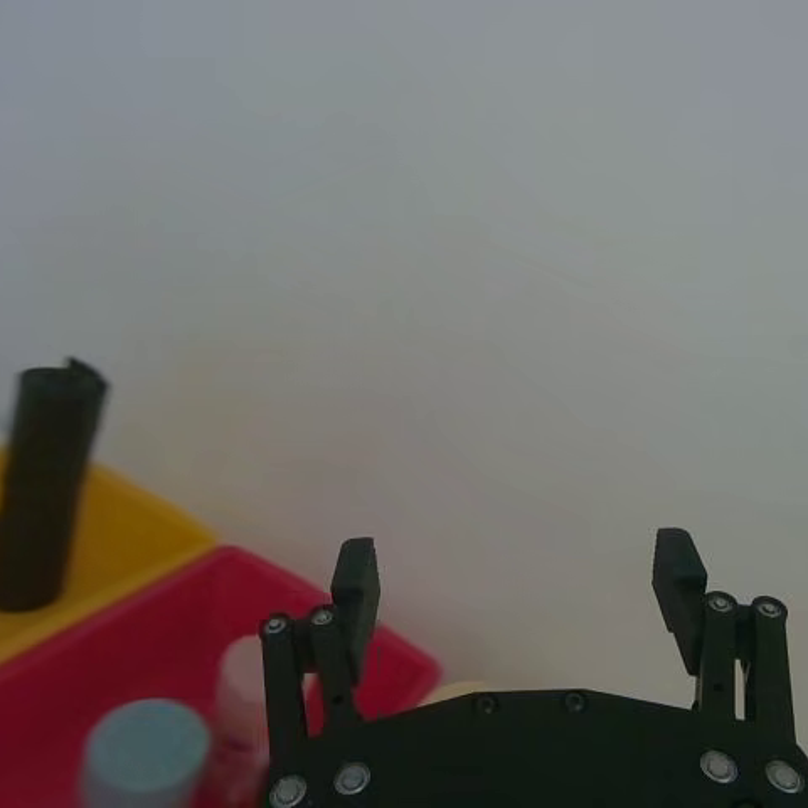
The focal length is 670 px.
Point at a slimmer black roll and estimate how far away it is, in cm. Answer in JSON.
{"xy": [59, 399], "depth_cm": 38.6}
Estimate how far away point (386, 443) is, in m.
0.50
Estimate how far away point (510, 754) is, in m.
0.10
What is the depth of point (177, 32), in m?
0.50
